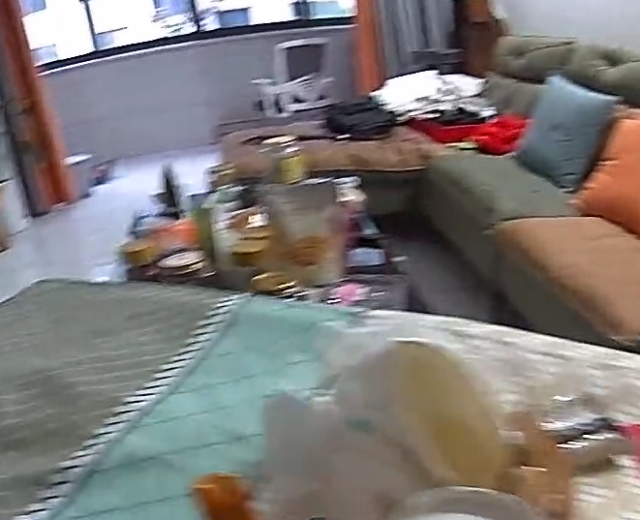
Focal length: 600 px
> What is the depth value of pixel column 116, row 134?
That's 452.9 centimeters.
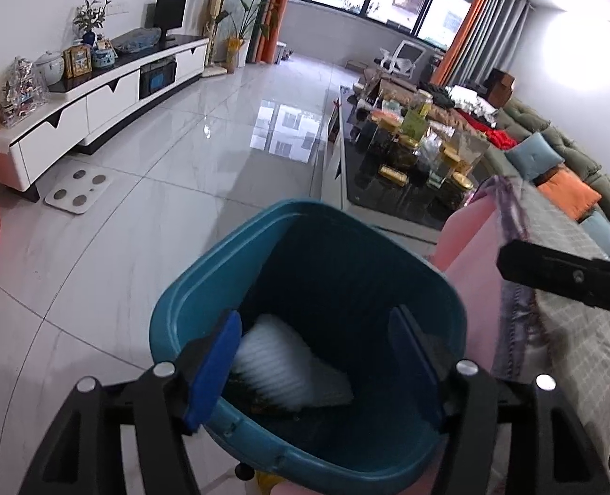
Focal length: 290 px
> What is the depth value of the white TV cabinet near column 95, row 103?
That's 102.0 centimeters.
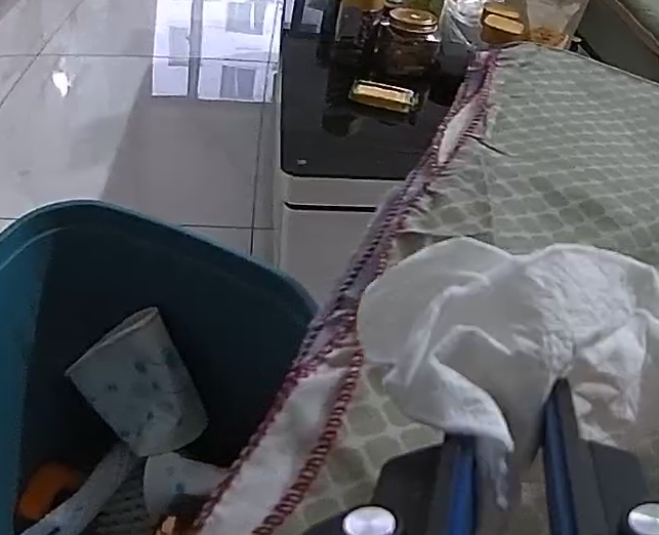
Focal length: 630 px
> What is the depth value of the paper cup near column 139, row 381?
That's 34.7 centimeters.
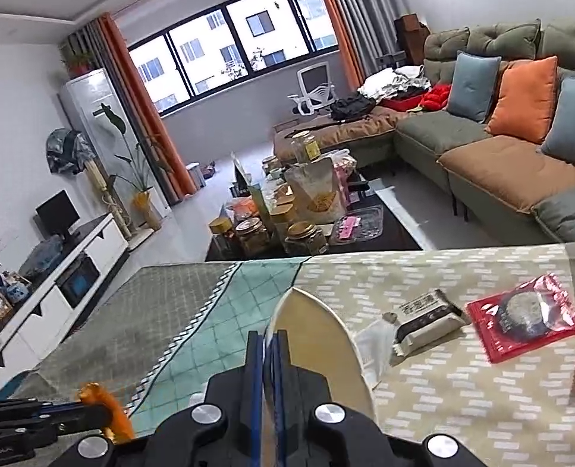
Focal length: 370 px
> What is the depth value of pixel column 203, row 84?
That's 441.5 centimeters.
